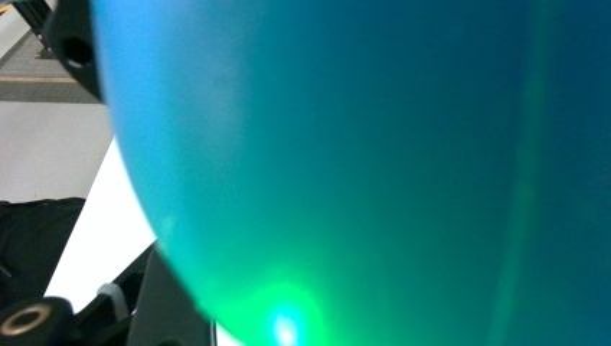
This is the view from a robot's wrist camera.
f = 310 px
Measured from the camera, the spot at pixel x=49, y=120 is 1239 mm away.
The distance between the lens and the spot at pixel x=51, y=186 is 1056 mm.
The spot at pixel x=26, y=219 lies at roughly 375 mm from the camera.
